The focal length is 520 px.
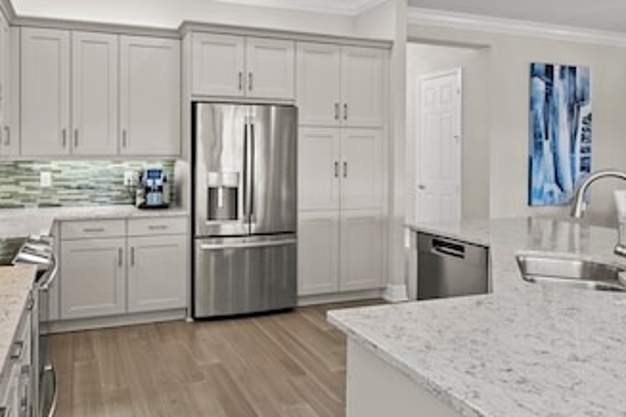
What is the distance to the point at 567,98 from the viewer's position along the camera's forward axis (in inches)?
245

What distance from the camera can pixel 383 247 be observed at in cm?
490

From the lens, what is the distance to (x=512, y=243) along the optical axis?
276 centimetres

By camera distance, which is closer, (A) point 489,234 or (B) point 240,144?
(A) point 489,234

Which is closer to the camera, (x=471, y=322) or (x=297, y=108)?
(x=471, y=322)

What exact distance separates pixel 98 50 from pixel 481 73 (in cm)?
408

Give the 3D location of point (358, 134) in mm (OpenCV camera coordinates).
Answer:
(388, -677, 4735)

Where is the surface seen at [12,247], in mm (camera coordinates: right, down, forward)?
(-1401, 180, 2313)

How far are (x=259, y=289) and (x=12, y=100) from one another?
2406 millimetres

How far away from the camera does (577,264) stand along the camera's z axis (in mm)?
2436

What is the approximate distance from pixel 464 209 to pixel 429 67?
1.87m

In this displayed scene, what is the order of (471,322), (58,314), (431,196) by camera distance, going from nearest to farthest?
(471,322) < (58,314) < (431,196)

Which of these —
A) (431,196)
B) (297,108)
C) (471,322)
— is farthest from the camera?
(431,196)

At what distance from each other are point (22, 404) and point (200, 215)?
2.39 m

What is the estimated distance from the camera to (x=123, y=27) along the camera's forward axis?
3.92 metres

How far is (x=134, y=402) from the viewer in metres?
2.80

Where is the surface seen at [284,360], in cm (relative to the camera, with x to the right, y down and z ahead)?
(-21, 96, 346)

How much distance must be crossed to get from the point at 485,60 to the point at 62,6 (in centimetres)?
435

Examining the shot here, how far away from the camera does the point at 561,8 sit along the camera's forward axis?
5.36 metres

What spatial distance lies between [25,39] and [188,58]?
1.22 metres

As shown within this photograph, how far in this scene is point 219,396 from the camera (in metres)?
2.93

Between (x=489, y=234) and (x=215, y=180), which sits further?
(x=215, y=180)

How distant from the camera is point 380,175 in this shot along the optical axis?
4.86 meters
